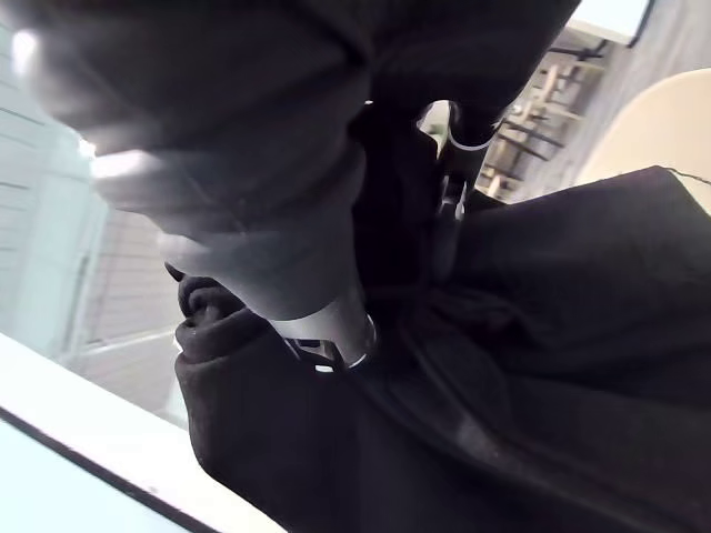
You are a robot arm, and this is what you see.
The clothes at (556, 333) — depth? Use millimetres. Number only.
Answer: 104
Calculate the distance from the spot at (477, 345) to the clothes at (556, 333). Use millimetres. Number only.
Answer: 25
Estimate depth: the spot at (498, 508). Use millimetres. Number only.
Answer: 88
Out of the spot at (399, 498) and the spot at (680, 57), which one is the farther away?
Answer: spot at (680, 57)
